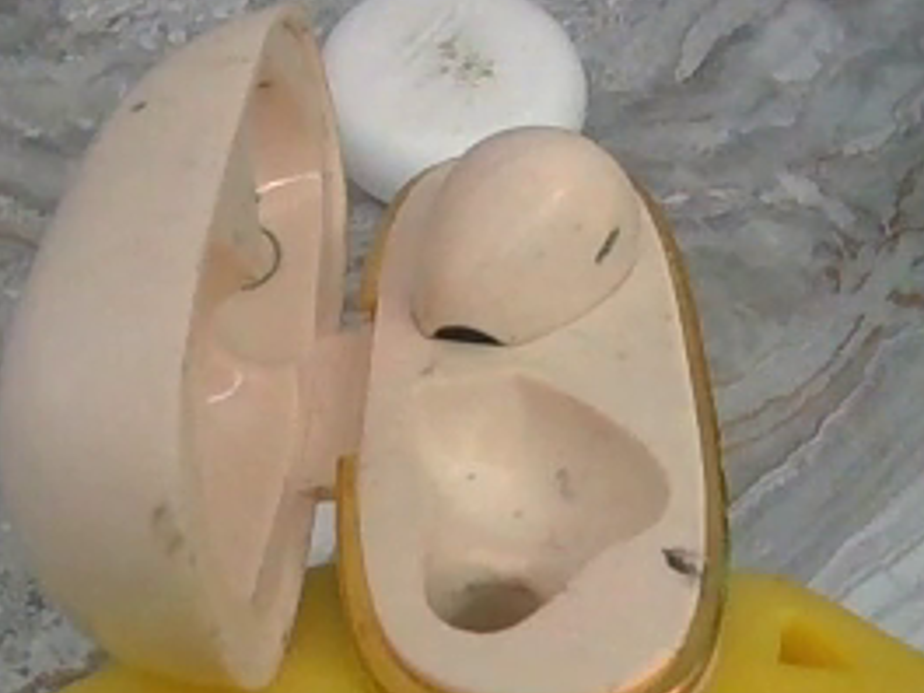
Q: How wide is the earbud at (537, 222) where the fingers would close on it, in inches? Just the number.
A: 0.5
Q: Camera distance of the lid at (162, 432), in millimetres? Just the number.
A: 65
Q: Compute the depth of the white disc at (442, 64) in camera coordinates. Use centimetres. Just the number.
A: 24.5
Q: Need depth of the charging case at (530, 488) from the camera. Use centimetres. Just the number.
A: 8.0
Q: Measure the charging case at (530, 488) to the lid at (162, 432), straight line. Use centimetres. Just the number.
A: 2.4
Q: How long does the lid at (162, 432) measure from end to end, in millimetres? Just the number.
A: 40
